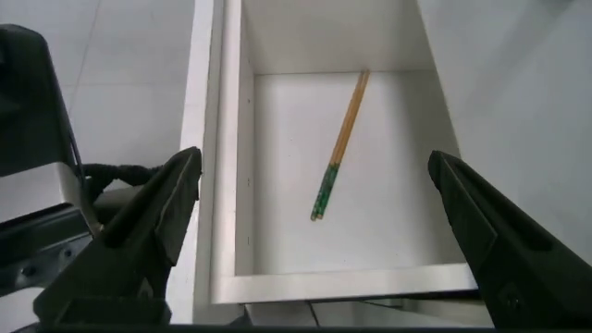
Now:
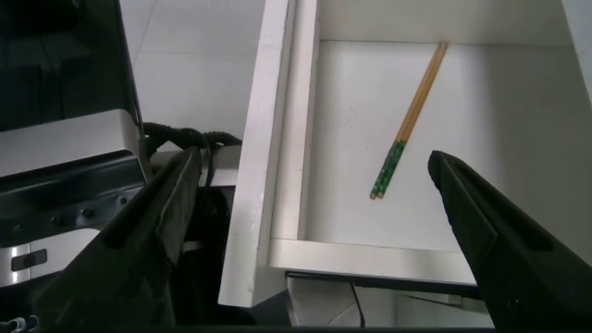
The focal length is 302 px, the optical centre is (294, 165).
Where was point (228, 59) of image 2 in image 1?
[172, 88]
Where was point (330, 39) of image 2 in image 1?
[264, 73]
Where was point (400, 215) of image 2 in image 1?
[339, 232]
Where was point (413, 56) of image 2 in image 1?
[339, 86]
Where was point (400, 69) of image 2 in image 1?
[329, 98]
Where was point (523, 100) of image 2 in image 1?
[434, 118]
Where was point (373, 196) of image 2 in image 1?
[313, 218]
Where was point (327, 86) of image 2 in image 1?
[265, 118]
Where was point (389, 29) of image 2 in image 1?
[316, 62]
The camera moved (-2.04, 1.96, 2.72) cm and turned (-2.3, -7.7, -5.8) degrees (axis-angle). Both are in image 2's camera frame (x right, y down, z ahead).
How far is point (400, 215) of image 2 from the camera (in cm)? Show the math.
Same point in image 1: (339, 232)
Lens distortion: small
Corrected for the turn = (339, 232) rotated by (2.3, 7.7, 5.8) degrees = (374, 227)
Disparity in x = 374 − 400 = -26 px
Pixels from centre = 374 − 294 = 80 px
Depth = (focal length × move right − pixels from centre × move ahead) ÷ disparity = (302 × (-2.04) − 80 × 2.72) ÷ (-26) = (-616.08 − 217.6) ÷ (-26) = -833.68 ÷ (-26) = 32.1 cm
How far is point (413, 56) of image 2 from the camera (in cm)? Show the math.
Same point in image 1: (339, 86)
Lens distortion: small
Corrected for the turn = (339, 86) rotated by (2.3, 7.7, 5.8) degrees = (391, 77)
Disparity in x = 391 − 413 = -22 px
Pixels from centre = 391 − 294 = 97 px
Depth = (focal length × move right − pixels from centre × move ahead) ÷ disparity = (302 × (-2.04) − 97 × 2.72) ÷ (-22) = (-616.08 − 263.84) ÷ (-22) = -879.92 ÷ (-22) = 40.0 cm
